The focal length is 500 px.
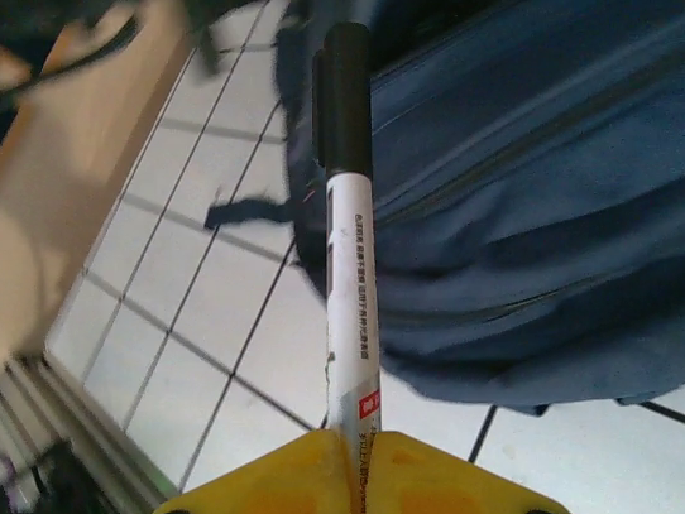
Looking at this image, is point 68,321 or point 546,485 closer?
point 546,485

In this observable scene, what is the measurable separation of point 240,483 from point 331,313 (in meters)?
0.039

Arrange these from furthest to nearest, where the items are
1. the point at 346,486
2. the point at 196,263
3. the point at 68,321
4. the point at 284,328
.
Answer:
1. the point at 68,321
2. the point at 196,263
3. the point at 284,328
4. the point at 346,486

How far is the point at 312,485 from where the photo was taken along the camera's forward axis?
2.72 inches

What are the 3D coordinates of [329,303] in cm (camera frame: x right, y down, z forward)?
(-0.3, 1.0, 10.3)

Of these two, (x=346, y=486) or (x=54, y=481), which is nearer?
(x=346, y=486)

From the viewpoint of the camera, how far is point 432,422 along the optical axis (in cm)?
28.9

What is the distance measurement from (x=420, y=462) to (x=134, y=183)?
1.930 ft

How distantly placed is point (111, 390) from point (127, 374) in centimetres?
2.6

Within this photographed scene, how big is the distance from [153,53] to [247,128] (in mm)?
260

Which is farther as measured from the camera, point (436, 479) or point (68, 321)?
point (68, 321)

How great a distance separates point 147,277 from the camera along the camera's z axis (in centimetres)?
50.9

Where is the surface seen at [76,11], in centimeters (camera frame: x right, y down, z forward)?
(-8.2, -7.6, 15.6)

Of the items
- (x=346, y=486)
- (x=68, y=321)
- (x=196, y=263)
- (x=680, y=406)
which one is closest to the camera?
(x=346, y=486)

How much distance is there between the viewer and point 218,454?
1.229ft

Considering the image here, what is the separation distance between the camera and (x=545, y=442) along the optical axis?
0.251 metres

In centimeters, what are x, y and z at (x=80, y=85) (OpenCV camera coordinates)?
(-31.7, -20.8, 60.9)

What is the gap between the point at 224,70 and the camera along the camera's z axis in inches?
22.13

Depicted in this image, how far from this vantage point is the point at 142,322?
1.603 ft

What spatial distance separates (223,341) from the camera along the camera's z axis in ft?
1.356

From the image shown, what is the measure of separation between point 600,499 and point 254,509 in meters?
0.225

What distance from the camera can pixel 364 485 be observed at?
82mm

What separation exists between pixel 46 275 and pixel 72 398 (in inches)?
7.87
